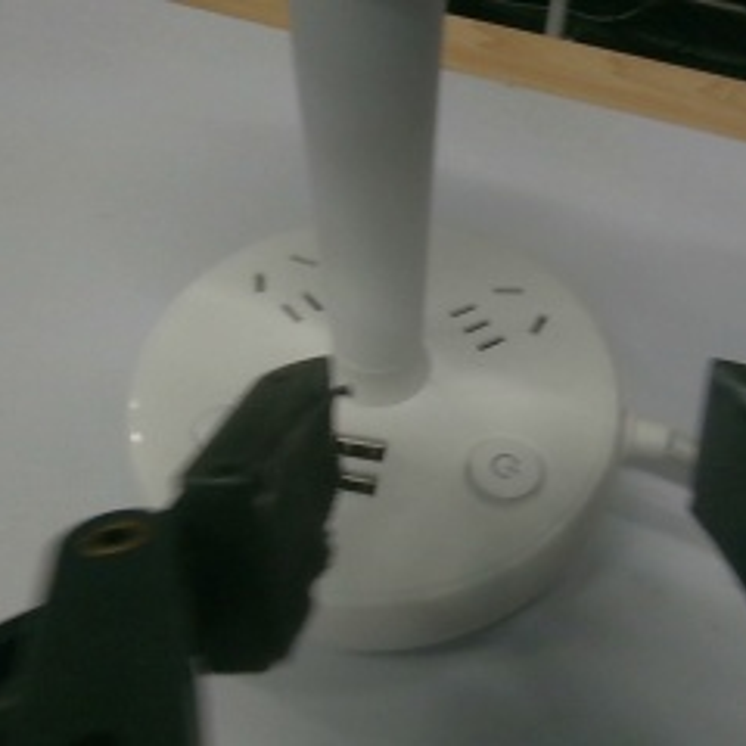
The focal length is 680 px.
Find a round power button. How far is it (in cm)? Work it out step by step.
Position in the image: (505, 470)
Endpoints: (467, 469), (542, 469)
Size in pixels = 542 - 467 = 75 px
Physical size ~ 1.6 cm
Distance from the camera = focal length * physical size / size in pixels = 680 * 1.6 / 75 = 14.5 cm
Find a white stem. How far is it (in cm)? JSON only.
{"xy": [365, 188], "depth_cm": 11.5}
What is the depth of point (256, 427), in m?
0.081
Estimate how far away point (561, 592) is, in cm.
16.2
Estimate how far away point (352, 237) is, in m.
0.124
